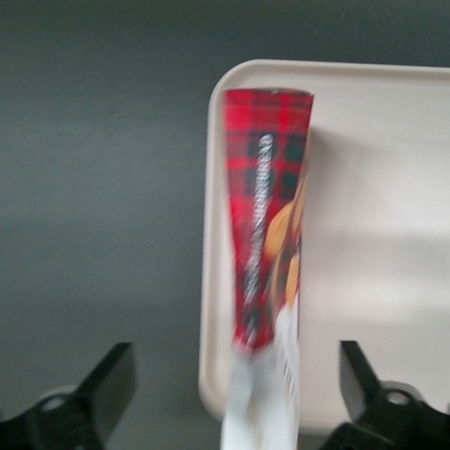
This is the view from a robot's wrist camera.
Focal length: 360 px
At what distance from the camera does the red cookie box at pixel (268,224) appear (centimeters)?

16 cm

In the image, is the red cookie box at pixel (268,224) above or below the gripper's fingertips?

above

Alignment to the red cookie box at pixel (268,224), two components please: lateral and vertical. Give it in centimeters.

2 cm right, 5 cm up

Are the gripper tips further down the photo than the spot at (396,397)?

no

